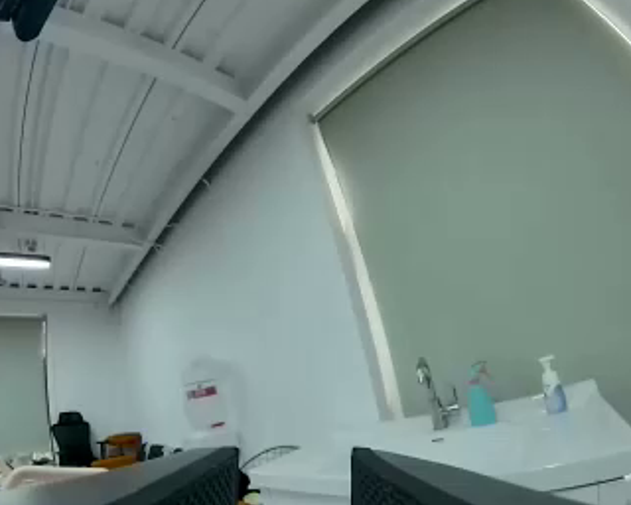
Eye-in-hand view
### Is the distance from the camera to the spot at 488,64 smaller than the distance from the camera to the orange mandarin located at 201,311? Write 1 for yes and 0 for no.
Not in frame

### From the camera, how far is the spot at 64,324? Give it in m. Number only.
3.3

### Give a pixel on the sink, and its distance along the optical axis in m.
529,438, 0.6 m

